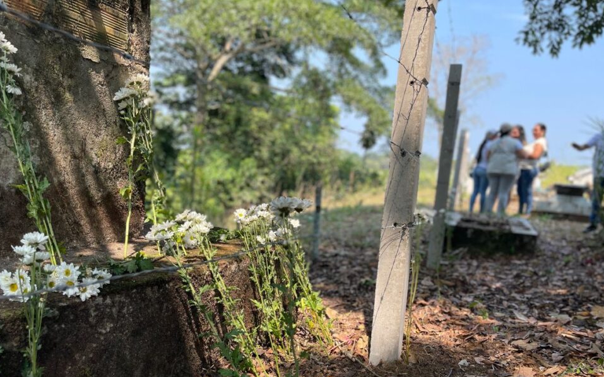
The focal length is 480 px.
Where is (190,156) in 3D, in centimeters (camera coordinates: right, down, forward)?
(-241, -69, 1031)

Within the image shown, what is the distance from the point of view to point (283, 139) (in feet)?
42.3

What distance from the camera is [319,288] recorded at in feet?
15.0

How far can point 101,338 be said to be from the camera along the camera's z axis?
2.02m

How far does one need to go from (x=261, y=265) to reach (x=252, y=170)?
9.84 metres

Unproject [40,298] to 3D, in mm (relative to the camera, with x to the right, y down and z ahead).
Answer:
(-990, 417, 1802)

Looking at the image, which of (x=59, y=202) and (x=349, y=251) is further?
(x=349, y=251)

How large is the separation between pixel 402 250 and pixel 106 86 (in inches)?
78.8

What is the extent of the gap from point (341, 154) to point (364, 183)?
6.01ft

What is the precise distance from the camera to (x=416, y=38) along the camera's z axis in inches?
102

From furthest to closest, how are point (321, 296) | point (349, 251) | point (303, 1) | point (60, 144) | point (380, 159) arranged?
point (380, 159)
point (303, 1)
point (349, 251)
point (321, 296)
point (60, 144)

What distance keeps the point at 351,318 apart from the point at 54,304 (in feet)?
7.23

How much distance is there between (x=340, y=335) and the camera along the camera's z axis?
3.22 m

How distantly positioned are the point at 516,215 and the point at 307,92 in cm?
651

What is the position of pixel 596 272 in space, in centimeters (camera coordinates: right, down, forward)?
(306, 88, 499)

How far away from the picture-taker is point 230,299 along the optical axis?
2423 mm

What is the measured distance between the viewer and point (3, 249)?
243 cm

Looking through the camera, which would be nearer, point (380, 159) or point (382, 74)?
point (382, 74)

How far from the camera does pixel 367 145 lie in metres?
13.4

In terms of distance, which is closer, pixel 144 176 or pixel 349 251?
pixel 144 176

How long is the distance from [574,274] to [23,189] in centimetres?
501

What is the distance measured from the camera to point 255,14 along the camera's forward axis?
1001cm

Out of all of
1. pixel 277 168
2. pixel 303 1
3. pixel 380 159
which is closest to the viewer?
pixel 303 1
